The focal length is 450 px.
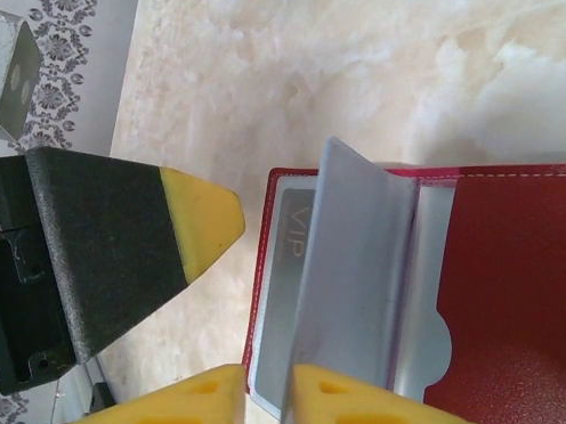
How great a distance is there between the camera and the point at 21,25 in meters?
0.160

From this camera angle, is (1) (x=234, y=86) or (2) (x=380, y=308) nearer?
(2) (x=380, y=308)

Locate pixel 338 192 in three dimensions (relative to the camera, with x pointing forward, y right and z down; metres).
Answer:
(0.115, 0.014, -0.005)

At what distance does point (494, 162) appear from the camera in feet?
0.419

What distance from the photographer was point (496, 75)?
13.1cm

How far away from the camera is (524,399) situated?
106 millimetres

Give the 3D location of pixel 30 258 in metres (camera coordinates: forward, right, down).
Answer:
(0.119, -0.069, 0.013)

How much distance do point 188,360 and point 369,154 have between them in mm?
180

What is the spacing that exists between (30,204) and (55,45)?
50.3cm

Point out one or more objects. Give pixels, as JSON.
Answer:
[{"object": "clear pocket leaf", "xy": [347, 258]}]

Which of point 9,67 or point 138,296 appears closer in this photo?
point 138,296

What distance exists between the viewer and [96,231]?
0.121 meters

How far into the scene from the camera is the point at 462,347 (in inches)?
4.73

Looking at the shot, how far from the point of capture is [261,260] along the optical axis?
0.205 meters

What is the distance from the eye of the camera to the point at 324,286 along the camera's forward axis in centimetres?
11.4

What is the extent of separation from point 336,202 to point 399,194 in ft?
0.114

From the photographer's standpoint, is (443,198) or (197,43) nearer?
(443,198)
